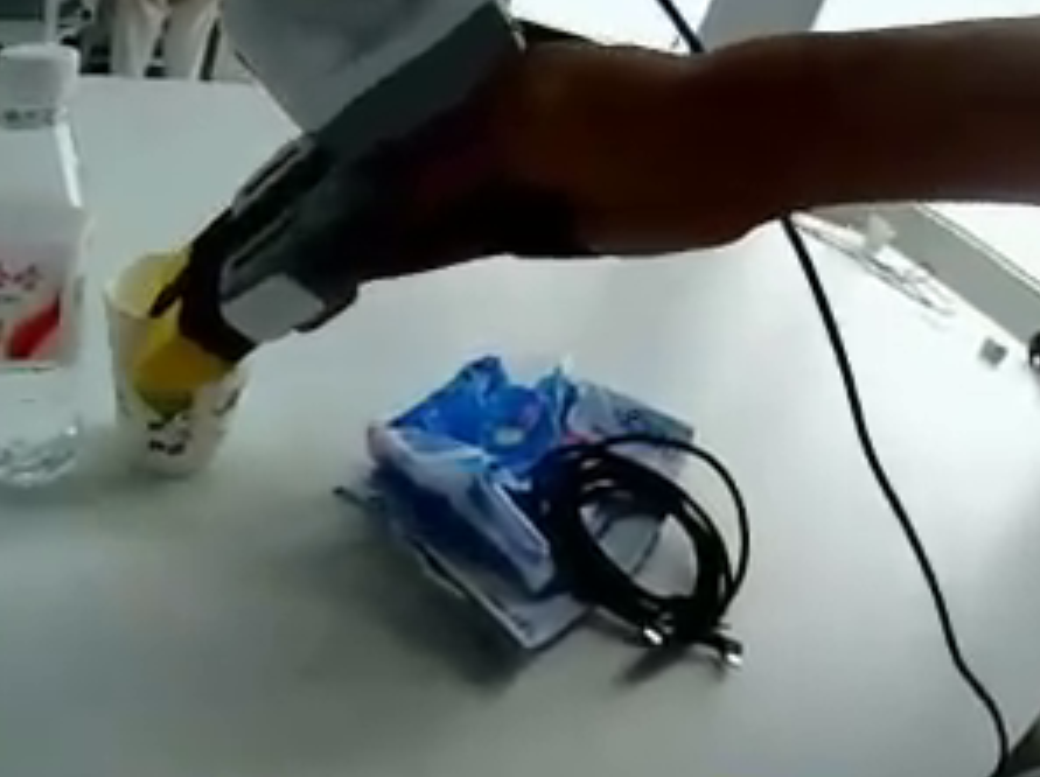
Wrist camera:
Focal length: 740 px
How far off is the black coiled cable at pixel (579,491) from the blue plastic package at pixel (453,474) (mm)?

approx. 72 mm

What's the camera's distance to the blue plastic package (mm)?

approx. 300 mm

